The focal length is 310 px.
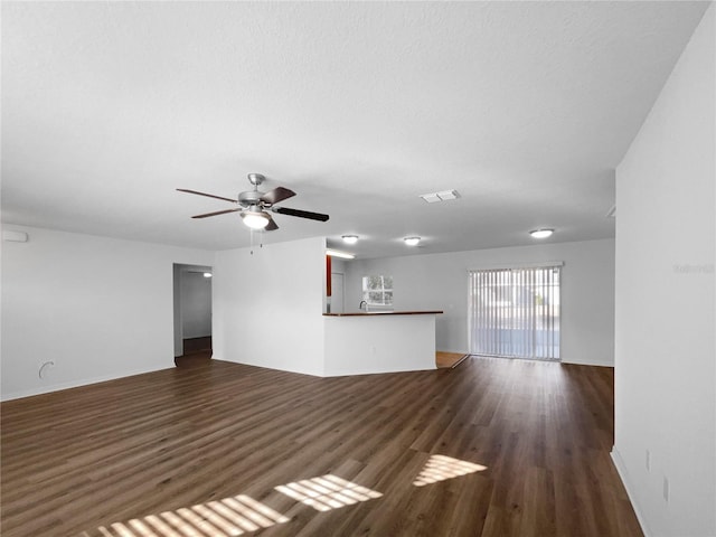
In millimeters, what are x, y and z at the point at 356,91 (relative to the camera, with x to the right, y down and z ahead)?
(-9, -903, 1562)

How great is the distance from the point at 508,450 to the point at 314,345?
11.5 ft

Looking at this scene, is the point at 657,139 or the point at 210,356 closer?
the point at 657,139

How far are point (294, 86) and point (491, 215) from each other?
11.1 ft

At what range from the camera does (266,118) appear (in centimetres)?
180

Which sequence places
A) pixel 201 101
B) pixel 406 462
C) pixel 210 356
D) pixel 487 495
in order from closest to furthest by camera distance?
1. pixel 201 101
2. pixel 487 495
3. pixel 406 462
4. pixel 210 356

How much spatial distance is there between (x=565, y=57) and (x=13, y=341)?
22.6 feet

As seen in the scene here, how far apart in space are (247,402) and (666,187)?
4624mm

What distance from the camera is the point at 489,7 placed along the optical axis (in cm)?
109

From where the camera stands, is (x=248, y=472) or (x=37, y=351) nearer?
(x=248, y=472)

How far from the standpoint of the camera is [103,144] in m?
2.11

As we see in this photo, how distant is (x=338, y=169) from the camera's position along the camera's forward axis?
8.48 ft

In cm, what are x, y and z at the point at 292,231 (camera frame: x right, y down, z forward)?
(-109, -62, 509)

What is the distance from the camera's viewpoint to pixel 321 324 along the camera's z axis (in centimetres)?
548

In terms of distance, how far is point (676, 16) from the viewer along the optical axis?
1.12 m

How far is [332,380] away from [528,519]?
356cm

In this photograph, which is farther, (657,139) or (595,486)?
(595,486)

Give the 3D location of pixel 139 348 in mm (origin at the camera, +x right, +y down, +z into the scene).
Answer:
(-4150, 1518, 5824)

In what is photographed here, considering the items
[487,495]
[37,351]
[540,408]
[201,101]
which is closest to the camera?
[201,101]

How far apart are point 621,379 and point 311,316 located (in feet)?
14.2

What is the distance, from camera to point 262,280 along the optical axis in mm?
6375

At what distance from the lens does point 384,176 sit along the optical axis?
2.75m

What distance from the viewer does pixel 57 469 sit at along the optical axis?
2598 millimetres
